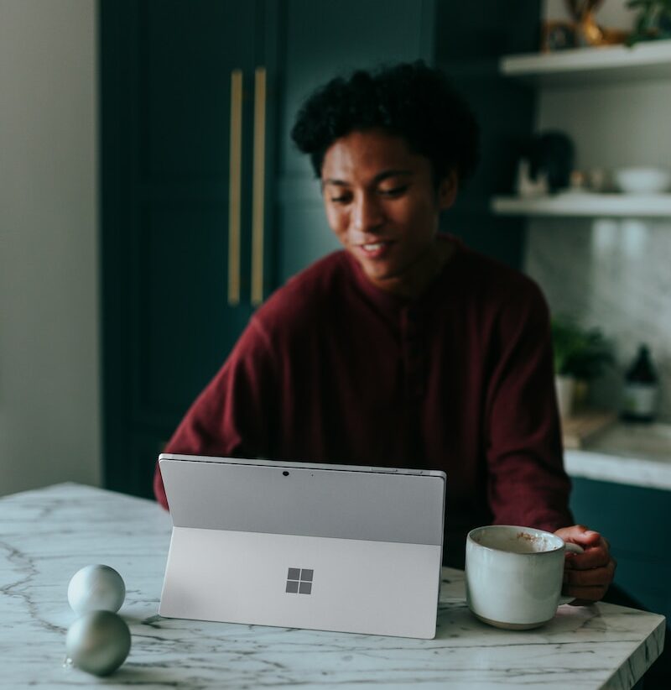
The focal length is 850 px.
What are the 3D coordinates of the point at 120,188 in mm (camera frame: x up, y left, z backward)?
(525, 723, -2846)

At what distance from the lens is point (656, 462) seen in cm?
197

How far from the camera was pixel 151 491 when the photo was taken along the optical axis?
2.90 meters

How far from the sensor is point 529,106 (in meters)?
2.54

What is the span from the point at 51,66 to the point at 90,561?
2.13 m

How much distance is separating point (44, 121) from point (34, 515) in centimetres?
186

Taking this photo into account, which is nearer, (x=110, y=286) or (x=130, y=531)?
(x=130, y=531)

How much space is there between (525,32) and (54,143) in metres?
1.55

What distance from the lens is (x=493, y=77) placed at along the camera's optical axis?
7.65 feet

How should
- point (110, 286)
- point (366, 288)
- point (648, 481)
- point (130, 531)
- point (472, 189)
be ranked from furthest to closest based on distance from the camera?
point (110, 286) → point (472, 189) → point (648, 481) → point (366, 288) → point (130, 531)

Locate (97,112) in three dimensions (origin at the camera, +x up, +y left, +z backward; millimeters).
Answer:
(796, 816, -2906)

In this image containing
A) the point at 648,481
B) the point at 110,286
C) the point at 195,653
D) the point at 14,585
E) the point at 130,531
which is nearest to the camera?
the point at 195,653

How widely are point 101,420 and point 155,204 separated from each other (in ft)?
2.66

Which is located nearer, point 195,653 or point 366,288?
point 195,653

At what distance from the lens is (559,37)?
239 cm

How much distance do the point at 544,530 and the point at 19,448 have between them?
2.14 metres

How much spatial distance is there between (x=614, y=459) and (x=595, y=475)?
6 centimetres

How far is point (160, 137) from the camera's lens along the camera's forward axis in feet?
8.92

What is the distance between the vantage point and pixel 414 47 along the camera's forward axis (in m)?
2.14

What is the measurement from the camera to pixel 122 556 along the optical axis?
115cm

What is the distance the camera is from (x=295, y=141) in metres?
1.54

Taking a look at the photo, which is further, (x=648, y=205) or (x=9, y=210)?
(x=9, y=210)

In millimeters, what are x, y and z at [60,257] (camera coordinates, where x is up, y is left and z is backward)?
(300, 941, -2900)
